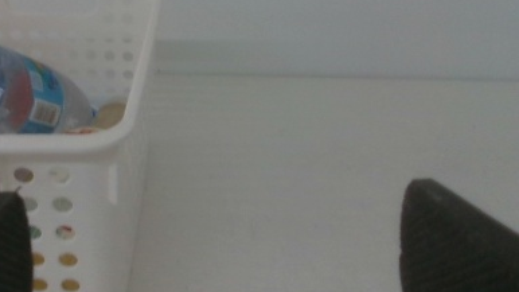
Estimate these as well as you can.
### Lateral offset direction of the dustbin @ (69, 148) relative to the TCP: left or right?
Left

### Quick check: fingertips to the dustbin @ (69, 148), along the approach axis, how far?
12 centimetres

